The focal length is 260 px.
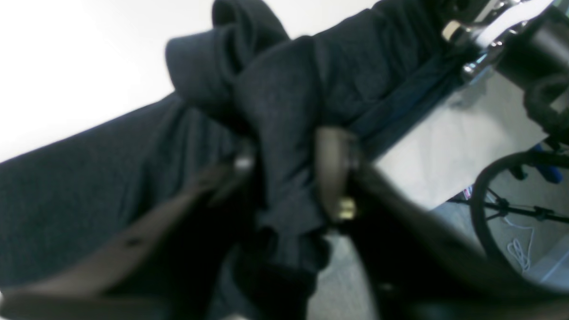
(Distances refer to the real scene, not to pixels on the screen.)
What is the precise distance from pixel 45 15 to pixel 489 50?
0.977 feet

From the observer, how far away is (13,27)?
0.155 meters

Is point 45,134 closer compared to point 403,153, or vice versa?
point 45,134

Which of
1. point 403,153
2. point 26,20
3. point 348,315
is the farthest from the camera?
point 348,315

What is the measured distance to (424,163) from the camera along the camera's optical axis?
23.2cm

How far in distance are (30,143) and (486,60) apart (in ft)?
1.047

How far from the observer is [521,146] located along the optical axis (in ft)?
0.849

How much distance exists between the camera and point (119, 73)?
16.8cm

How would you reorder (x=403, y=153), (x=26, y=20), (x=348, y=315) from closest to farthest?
(x=26, y=20), (x=403, y=153), (x=348, y=315)

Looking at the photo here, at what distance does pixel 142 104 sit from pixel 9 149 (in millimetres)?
80

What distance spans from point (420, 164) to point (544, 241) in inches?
66.90

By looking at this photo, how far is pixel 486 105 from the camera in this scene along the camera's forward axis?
0.247m

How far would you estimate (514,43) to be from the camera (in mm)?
184

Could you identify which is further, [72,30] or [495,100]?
[495,100]

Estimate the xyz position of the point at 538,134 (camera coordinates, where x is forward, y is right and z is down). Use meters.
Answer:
(0.264, 0.275, -0.028)

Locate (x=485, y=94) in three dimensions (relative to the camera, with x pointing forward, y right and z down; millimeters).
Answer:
(246, 200, -65)

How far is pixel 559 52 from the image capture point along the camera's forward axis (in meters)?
0.174

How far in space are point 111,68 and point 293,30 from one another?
128mm

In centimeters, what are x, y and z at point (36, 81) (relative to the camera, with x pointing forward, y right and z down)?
(15.8, -14.9, -4.7)

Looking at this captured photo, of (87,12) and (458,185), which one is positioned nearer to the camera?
(87,12)

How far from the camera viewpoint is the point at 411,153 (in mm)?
229

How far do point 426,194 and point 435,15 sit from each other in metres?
0.151

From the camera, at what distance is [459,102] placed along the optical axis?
0.239 metres
